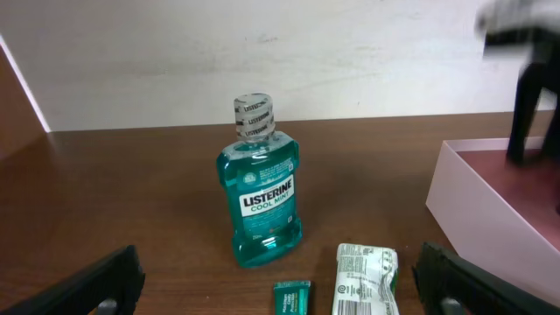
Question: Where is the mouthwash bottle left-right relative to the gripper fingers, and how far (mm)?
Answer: Left by 19 millimetres.

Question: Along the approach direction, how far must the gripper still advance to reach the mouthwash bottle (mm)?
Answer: 141 millimetres.

